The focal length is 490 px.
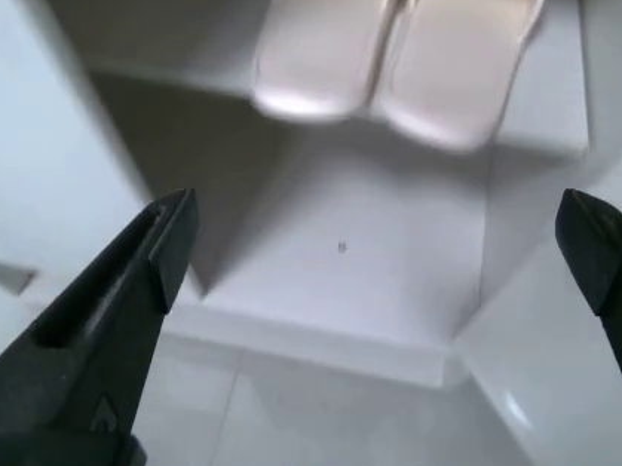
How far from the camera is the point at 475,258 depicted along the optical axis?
0.442m

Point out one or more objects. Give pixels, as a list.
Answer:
- white slippers (395, 37)

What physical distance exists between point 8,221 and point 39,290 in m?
0.220

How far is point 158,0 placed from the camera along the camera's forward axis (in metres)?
0.320

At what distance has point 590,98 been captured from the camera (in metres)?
0.255

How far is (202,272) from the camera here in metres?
0.458

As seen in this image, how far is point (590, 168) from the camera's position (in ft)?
0.795

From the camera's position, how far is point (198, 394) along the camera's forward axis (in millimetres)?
523

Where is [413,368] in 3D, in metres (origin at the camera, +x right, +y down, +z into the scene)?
(0.109, 0.144, 0.509)

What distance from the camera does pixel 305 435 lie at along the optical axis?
49.9 cm

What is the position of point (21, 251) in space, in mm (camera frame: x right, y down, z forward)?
(-254, 16, 446)

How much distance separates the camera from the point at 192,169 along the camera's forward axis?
0.513 m
